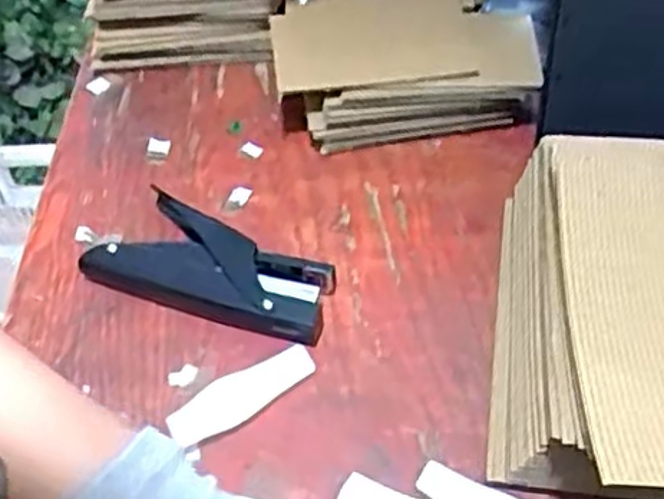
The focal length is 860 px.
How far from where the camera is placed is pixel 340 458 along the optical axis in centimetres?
47.1

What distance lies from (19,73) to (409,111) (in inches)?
55.76

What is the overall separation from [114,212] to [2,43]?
141.8cm

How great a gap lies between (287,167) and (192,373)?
0.179 m

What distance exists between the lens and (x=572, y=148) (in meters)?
0.516

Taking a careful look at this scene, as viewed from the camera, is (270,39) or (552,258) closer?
(552,258)

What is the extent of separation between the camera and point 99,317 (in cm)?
54.4

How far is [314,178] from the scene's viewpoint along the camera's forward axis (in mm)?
606

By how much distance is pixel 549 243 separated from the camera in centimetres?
48.5

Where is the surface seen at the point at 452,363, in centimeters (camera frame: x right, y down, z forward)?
(7.2, 6.8, 50.6)

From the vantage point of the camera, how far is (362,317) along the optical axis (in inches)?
21.03

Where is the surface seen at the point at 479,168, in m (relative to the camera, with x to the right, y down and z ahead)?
(0.108, -0.059, 0.623)

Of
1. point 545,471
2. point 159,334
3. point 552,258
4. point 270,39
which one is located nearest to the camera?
point 545,471

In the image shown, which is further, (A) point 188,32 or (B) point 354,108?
(A) point 188,32

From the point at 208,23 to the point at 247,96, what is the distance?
0.064 metres

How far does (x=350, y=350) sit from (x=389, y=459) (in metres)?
0.075

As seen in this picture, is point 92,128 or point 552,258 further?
point 92,128

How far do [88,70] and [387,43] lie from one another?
239mm

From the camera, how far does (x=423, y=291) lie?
547 millimetres

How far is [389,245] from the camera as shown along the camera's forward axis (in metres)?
0.573

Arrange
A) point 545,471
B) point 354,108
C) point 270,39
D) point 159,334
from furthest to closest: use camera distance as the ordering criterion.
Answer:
point 270,39 > point 354,108 > point 159,334 > point 545,471

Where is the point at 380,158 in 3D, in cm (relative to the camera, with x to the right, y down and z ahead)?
(3.5, -6.6, 62.1)

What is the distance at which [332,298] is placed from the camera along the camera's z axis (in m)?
0.541
